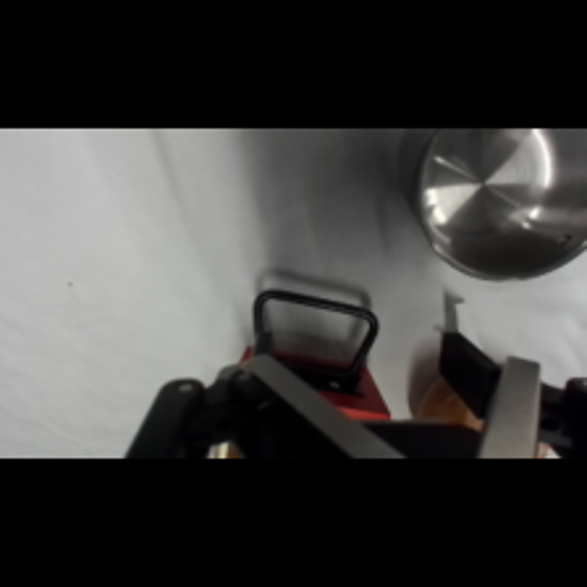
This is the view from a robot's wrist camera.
**Depth estimate for the spot at pixel [313, 216], please.
[1] 0.494 m
[2] 0.268 m**
[2]

**How far into the scene is the spot at pixel [273, 247], counting from the camera?
[1] 0.277 m
[2] 0.142 m**
[1]

**How far off is the spot at pixel [404, 381] from whoever took this picture?
[1] 0.310 m
[2] 0.480 m**
[1]

**i need the depth for the spot at pixel [378, 339]
[1] 0.145 m
[2] 0.429 m
[3] 0.208 m
[4] 0.298 m**
[4]

**camera to the spot at pixel [564, 189] distance pls
[1] 0.166 m
[2] 0.247 m**
[2]

**Let me know the depth of the spot at pixel [242, 171].
[1] 0.125 m
[2] 0.260 m**
[2]

**How far off is the spot at pixel [247, 234] from whoever took this picture?
[1] 0.275 m
[2] 0.593 m
[3] 0.059 m
[4] 0.127 m**
[1]

**So how far is the spot at pixel [273, 247] from the spot at pixel [564, 189]?
[1] 0.437 m
[2] 0.234 m**
[2]

